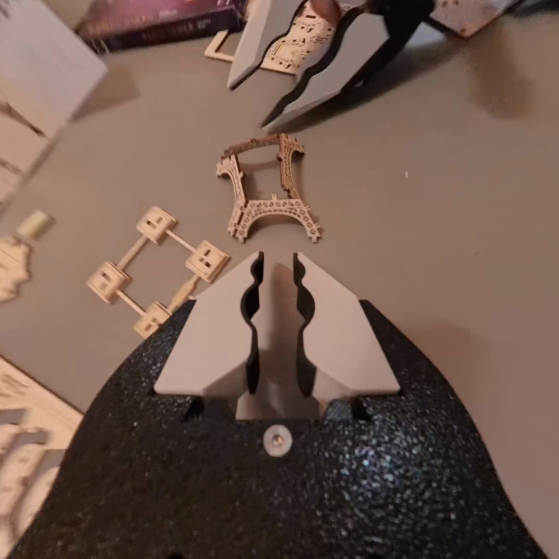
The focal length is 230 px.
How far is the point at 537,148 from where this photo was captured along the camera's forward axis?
0.161 metres

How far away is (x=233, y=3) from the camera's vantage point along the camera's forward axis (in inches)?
8.76

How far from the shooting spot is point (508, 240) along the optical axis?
15.0 cm

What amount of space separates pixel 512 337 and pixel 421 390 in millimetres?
122

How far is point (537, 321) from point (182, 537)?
0.194 meters

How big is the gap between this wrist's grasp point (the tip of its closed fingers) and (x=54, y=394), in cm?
19.3

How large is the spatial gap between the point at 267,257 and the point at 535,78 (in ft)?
0.786

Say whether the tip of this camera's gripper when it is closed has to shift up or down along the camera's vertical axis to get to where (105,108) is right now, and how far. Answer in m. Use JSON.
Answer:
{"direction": "up", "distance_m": 0.164}

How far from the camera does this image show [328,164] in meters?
0.185

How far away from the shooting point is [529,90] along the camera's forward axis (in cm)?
17.3

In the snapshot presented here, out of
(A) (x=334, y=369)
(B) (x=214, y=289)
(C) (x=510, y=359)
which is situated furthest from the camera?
(C) (x=510, y=359)

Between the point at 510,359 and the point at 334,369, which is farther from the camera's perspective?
the point at 510,359

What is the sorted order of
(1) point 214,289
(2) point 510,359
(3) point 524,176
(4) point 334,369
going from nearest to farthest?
(4) point 334,369, (1) point 214,289, (2) point 510,359, (3) point 524,176

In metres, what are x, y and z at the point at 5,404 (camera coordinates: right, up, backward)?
(-0.200, -0.091, -0.171)

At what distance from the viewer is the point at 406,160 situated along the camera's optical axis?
0.175 meters

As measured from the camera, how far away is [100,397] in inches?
2.42

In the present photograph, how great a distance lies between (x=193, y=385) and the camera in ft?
0.212

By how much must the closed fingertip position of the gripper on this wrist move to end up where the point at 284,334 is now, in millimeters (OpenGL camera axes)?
(3, -51, -5)

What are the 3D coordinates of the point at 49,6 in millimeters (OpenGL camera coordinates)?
(-308, 366, -314)

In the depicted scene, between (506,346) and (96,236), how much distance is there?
1.009ft

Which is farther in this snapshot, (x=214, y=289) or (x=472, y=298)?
(x=472, y=298)

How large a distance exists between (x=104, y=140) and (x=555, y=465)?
40.7 centimetres

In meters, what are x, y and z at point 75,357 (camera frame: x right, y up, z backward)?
(-0.153, -0.058, -0.176)

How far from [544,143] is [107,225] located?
1.108 feet

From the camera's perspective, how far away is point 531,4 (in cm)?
19.1

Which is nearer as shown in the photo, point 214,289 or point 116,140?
point 214,289

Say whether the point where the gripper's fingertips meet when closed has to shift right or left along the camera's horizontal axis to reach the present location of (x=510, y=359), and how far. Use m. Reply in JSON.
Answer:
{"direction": "right", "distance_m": 0.132}
